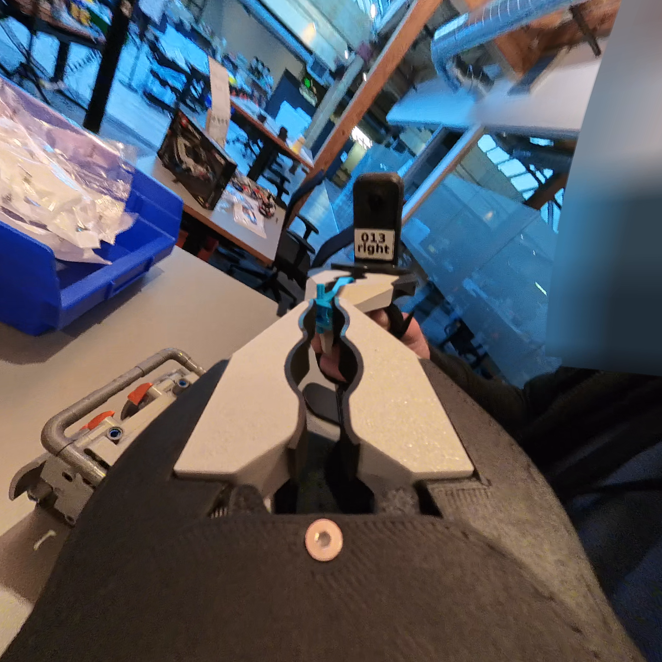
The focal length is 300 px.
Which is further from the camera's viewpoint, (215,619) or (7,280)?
(7,280)

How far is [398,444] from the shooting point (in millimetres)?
69

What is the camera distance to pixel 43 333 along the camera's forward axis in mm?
259

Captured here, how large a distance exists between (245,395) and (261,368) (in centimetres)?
1.2

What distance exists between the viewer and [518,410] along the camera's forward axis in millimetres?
388

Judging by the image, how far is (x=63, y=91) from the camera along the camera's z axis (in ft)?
9.132

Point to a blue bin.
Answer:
(66,284)

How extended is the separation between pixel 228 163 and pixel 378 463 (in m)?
1.619

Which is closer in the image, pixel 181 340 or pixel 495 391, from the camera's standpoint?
pixel 181 340

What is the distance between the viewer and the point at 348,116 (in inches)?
131.80

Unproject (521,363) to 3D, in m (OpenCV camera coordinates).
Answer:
(1.656, 0.286, 2.620)

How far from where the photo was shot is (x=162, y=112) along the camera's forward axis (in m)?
4.446

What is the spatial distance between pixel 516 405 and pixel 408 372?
0.379m

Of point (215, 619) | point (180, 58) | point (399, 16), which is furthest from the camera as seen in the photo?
point (399, 16)

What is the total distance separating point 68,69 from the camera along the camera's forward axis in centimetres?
294.2

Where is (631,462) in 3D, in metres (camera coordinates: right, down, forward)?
(0.222, 0.097, 0.224)

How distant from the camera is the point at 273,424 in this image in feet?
0.240

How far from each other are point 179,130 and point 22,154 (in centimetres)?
156.5
